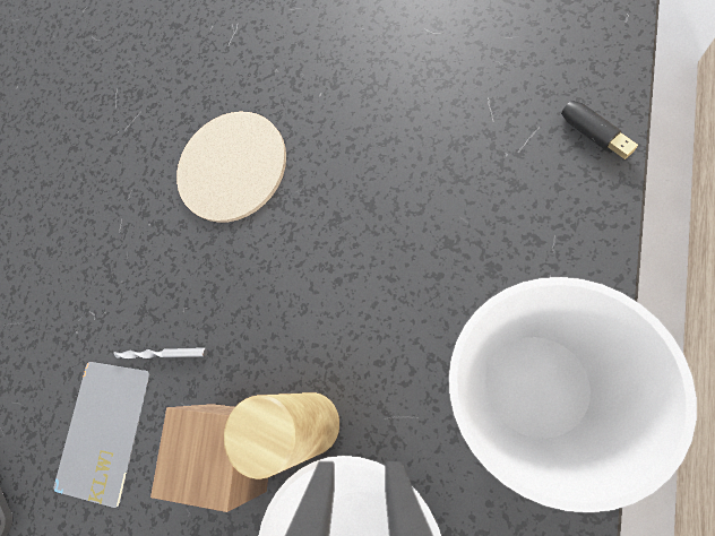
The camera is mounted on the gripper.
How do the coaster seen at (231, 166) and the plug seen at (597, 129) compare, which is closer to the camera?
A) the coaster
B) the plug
B
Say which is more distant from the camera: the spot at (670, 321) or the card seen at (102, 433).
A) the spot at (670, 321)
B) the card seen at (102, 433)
A
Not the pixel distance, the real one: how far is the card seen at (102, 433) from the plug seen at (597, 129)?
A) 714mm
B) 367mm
B
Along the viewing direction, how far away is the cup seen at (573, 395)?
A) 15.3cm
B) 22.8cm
B
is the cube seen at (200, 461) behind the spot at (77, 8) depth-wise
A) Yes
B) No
B
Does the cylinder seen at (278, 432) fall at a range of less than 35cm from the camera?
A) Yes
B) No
A
